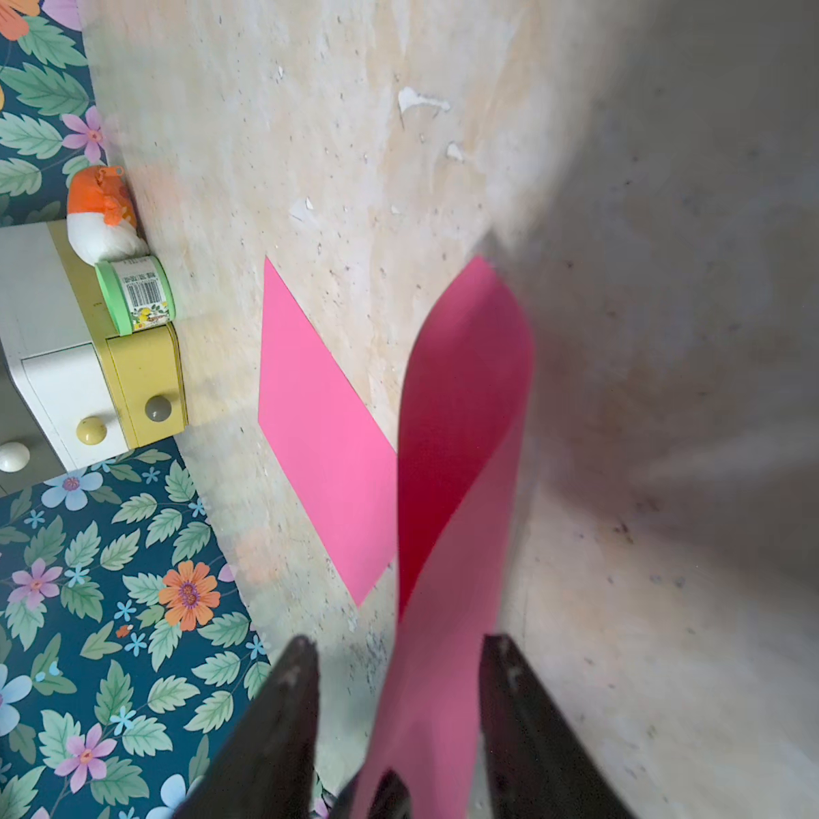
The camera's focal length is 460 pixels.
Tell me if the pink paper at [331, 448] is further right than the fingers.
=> No.
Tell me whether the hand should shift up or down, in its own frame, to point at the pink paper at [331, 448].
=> down
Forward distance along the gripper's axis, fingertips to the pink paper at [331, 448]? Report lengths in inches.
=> 5.5
